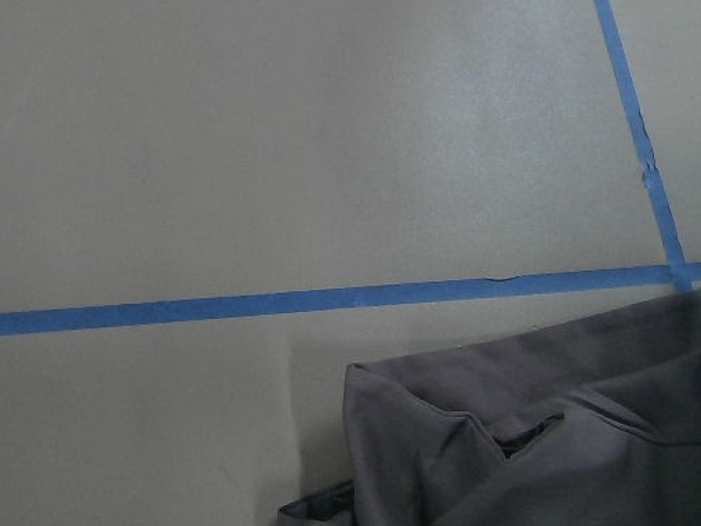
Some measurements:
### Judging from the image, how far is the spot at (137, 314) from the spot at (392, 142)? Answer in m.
0.15 meters

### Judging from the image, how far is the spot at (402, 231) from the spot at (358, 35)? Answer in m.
0.12 meters

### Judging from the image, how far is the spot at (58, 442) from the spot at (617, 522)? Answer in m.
0.25 meters

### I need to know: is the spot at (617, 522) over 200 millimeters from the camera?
Yes

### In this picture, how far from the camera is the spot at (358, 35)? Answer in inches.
14 inches

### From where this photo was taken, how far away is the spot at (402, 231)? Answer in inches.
13 inches

